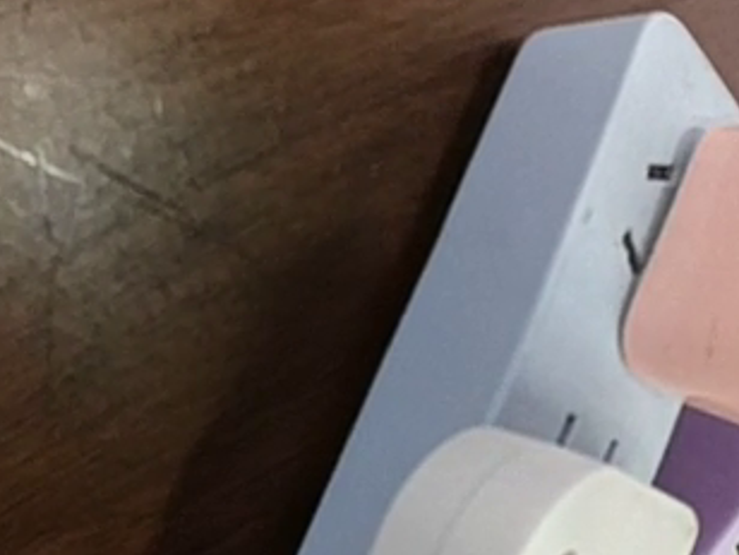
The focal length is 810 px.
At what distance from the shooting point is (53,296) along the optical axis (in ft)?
0.317

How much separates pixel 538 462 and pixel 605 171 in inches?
1.83

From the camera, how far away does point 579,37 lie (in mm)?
114

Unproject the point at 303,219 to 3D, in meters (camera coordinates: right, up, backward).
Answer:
(-0.009, 0.008, -0.115)

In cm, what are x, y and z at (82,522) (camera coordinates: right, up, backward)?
(-3.9, -3.2, -10.1)

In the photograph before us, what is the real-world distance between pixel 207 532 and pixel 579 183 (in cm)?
7.1

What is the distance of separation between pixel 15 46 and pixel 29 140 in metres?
0.012

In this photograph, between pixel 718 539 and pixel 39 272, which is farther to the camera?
pixel 718 539

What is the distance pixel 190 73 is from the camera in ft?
0.341

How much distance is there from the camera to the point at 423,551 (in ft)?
0.241

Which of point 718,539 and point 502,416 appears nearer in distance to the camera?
point 502,416

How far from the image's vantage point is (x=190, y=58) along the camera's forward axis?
0.104 meters

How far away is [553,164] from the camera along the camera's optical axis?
108mm

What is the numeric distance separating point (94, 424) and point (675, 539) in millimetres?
77

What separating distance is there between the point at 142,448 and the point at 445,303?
4.6cm

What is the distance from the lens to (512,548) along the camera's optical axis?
0.229 feet

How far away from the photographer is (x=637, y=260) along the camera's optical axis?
4.40 inches

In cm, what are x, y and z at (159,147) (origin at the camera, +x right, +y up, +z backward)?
(-2.7, 1.7, -10.3)

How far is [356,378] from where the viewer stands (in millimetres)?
122

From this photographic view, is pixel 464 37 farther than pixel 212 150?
Yes

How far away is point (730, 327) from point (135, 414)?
3.10 inches
